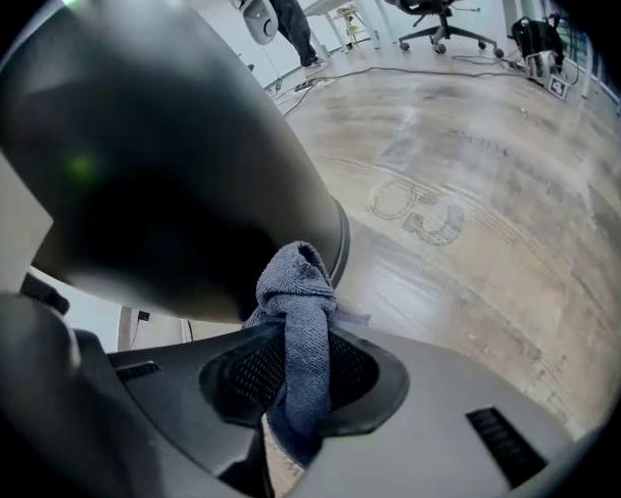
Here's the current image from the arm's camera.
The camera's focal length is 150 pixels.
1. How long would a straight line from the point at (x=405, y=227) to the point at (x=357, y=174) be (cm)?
approx. 11.2 cm
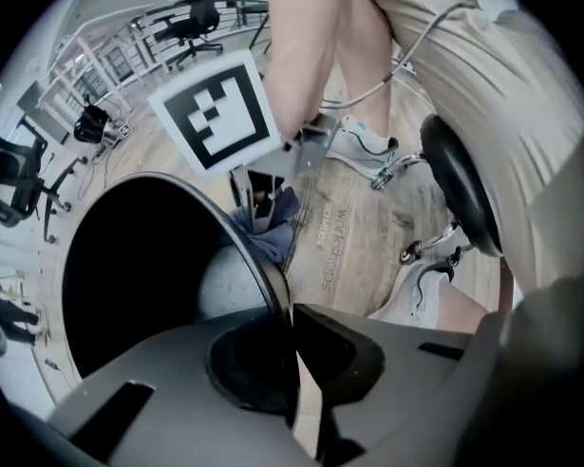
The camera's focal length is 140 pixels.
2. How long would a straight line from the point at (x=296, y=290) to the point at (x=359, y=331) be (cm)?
approx. 24.0 cm
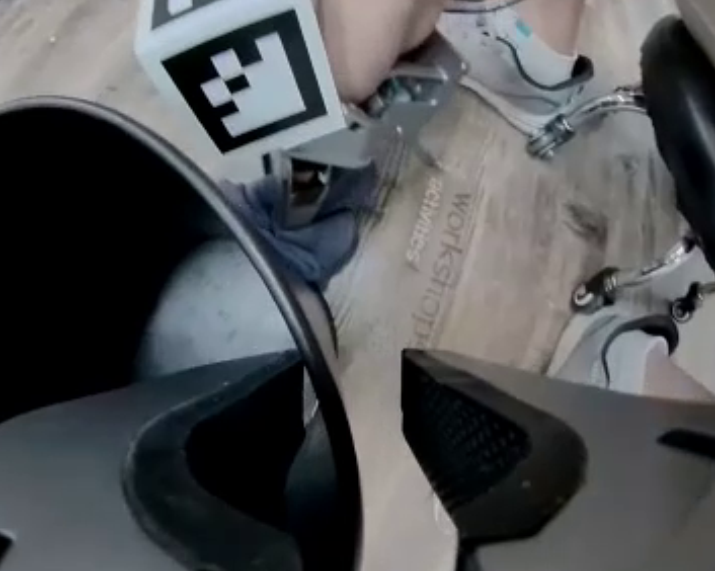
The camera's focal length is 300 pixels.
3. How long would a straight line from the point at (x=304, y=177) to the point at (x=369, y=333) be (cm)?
approx. 19.0 cm
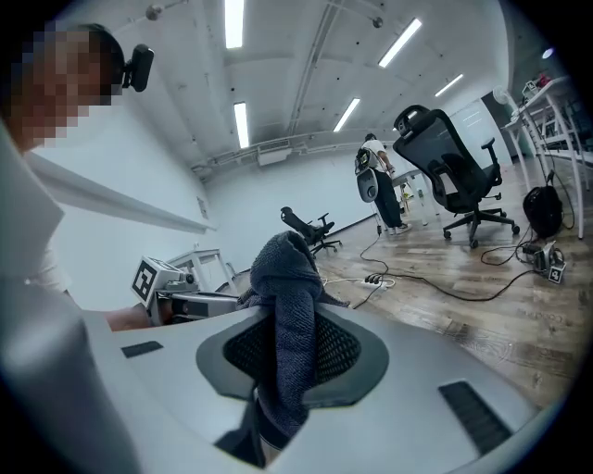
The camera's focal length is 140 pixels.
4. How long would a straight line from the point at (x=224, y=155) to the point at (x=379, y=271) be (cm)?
approx. 403.5 cm
